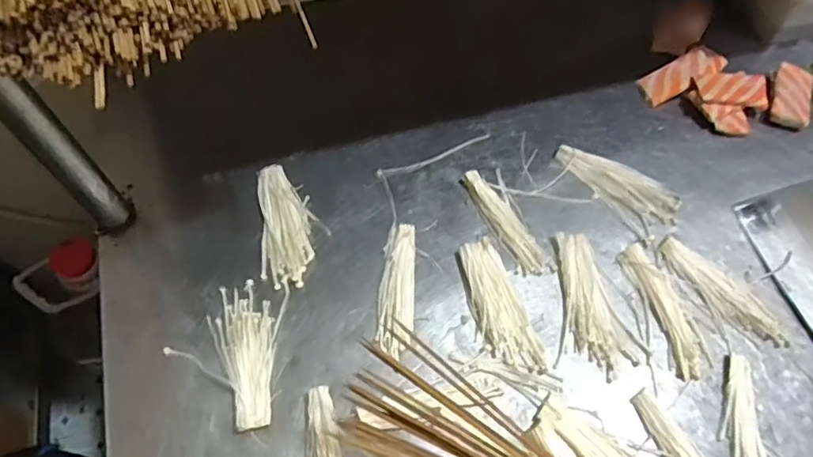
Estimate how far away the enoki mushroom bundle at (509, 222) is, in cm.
66.5
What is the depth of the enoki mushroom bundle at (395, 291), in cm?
63.5
